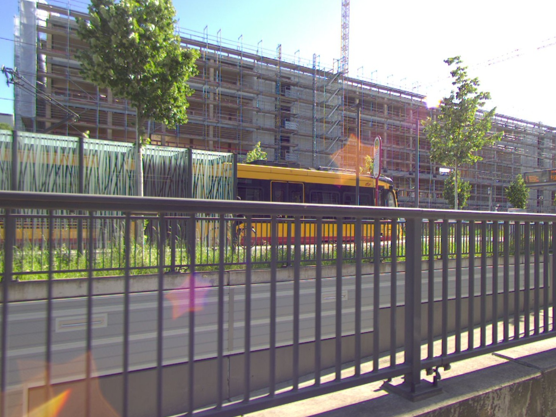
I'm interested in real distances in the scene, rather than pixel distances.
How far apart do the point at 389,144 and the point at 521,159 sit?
35625 mm

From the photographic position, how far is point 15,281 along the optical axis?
20.0 ft

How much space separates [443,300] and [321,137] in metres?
45.1

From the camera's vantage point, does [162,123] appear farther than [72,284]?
Yes

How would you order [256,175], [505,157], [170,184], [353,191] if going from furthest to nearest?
[505,157]
[256,175]
[353,191]
[170,184]

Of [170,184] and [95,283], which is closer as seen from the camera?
[95,283]

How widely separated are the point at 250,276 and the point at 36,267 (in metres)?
3.67

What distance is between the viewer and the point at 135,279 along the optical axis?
6.93m

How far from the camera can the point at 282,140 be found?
49.2 meters

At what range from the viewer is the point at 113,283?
672 centimetres

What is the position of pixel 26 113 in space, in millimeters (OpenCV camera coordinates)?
(-22513, -8166, 36663)

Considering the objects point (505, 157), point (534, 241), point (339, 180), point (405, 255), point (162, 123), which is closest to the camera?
point (405, 255)

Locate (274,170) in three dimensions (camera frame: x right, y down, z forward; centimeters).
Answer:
(-14, -139, 1550)

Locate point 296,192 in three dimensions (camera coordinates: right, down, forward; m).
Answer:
(0.87, -0.72, 18.67)

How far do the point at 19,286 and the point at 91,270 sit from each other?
4.06 feet

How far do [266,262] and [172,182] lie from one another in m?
3.18

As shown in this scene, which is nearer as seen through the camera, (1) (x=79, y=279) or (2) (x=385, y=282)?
(1) (x=79, y=279)

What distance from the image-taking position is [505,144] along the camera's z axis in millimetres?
75773

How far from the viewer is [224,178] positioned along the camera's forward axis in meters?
10.5

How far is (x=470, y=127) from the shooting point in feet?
43.8

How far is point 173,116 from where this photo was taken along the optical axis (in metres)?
8.90

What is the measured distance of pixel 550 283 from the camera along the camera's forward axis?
9.91ft

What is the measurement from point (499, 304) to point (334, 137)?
41.3m
